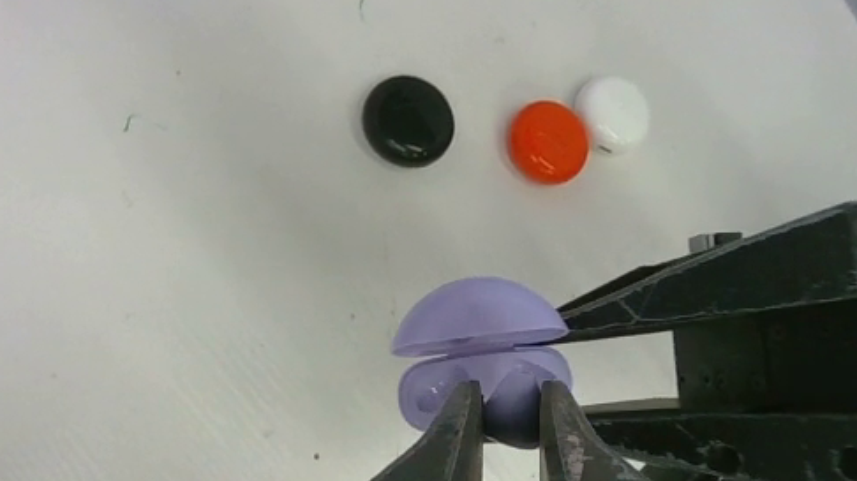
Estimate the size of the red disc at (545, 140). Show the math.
Physical span ≈ 4.7 cm
Endpoints: (519, 113), (577, 172)
Span in pixels = √((577 - 519)² + (172 - 113)²) = 83 px
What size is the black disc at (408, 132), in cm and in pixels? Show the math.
Physical span ≈ 4.8 cm
Endpoints: (408, 76), (408, 166)
Span in pixels = 166 - 76 = 90 px
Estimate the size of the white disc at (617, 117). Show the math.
Physical span ≈ 4.6 cm
Endpoints: (596, 77), (632, 146)
Span in pixels = √((632 - 596)² + (146 - 77)²) = 78 px
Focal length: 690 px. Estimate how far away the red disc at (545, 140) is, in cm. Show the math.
Distance from the camera = focal length · physical span / span in pixels = 690 · 4.7 / 83 = 39.1 cm
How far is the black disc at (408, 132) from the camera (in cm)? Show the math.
Distance from the camera = focal length · physical span / span in pixels = 690 · 4.8 / 90 = 36.8 cm
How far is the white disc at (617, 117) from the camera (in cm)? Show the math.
Distance from the camera = focal length · physical span / span in pixels = 690 · 4.6 / 78 = 40.7 cm
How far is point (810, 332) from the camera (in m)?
0.18
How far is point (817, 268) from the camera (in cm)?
15.5
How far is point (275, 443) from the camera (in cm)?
32.5
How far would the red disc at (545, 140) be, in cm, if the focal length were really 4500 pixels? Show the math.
Distance from the camera = focal length · physical span / span in pixels = 4500 · 4.7 / 83 = 254.8 cm
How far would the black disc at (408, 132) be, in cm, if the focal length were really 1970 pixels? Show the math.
Distance from the camera = focal length · physical span / span in pixels = 1970 · 4.8 / 90 = 105.1 cm
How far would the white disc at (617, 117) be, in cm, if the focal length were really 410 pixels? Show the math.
Distance from the camera = focal length · physical span / span in pixels = 410 · 4.6 / 78 = 24.2 cm
